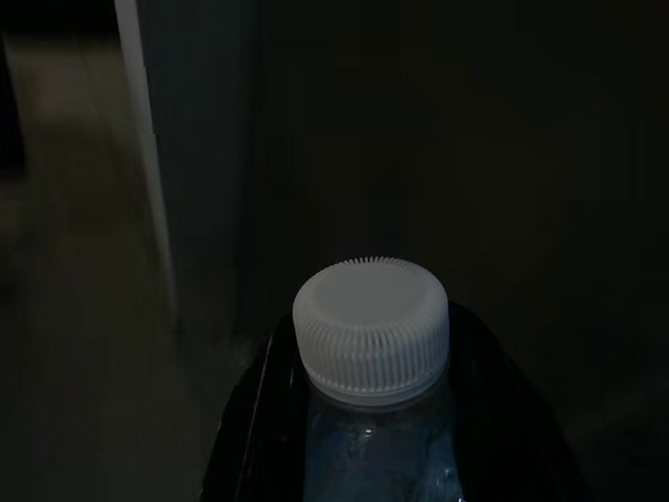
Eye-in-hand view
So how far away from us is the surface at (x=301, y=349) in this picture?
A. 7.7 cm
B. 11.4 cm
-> A
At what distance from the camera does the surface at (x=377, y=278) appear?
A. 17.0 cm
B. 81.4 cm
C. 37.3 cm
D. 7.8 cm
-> D
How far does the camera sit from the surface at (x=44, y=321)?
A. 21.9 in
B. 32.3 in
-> B
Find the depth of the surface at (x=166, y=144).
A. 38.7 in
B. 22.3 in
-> B
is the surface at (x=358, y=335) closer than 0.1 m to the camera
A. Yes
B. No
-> A
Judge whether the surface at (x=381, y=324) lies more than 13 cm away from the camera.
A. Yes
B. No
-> B
